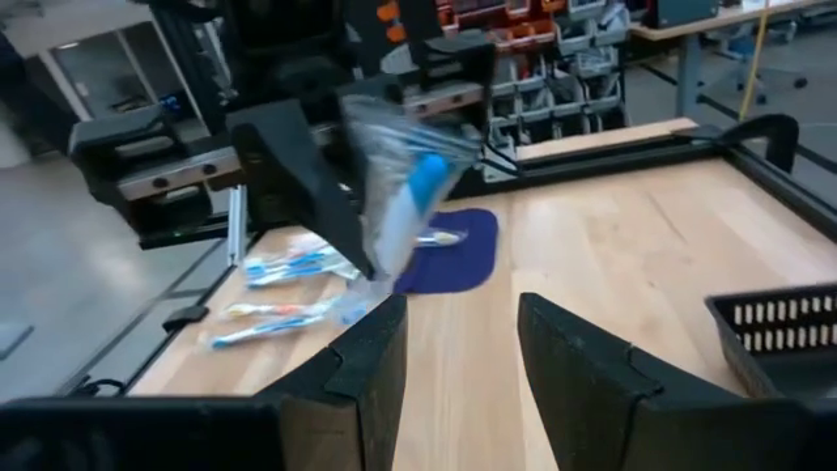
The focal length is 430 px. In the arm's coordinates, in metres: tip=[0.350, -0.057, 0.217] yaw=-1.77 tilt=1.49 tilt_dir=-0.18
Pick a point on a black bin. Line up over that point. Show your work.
Black bin: pixel (777, 325)
Spot straight below the gripper: below the picture
Offset right in the picture: about 0.214 m
Offset up in the picture: about 0.156 m
Picture right, in the arm's axes = (cos(yaw), sin(yaw)) = (cos(-1.77), sin(-1.77)) = (-0.198, -0.980)
Picture up, in the arm's axes = (-sin(yaw), cos(yaw)) = (0.980, -0.198)
Move = offset right * picture right + offset up * picture up = 0.214 * (-0.198, -0.980) + 0.156 * (0.980, -0.198) = (0.111, -0.241) m
New position = tip + move = (0.350, -0.057) + (0.111, -0.241) = (0.461, -0.298) m
Distance to move = sqrt(0.111^2 + (-0.241)^2) = 0.265 m
Lined up before moving (within 0.02 m)? 0.265 >= 0.02, so no
